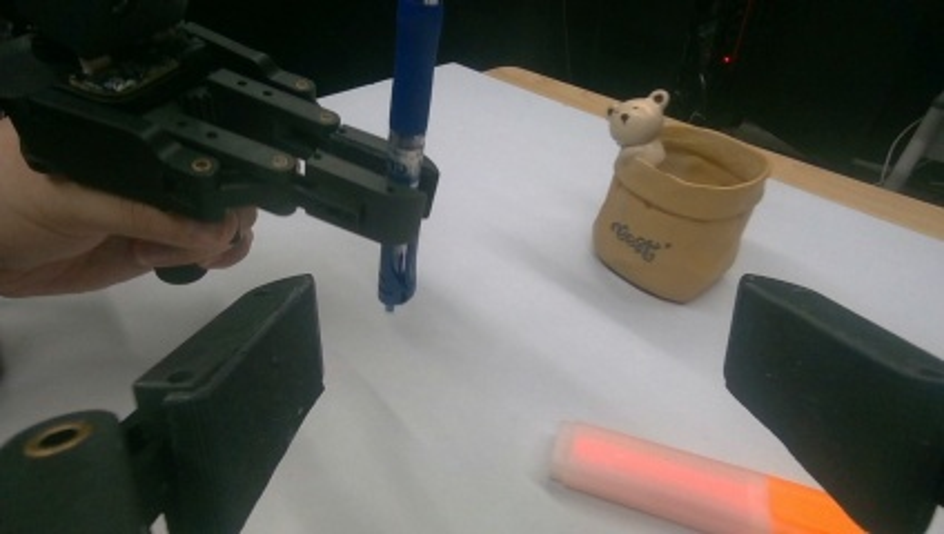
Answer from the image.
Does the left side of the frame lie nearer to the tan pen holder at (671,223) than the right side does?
no
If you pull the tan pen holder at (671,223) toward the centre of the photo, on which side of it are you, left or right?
left
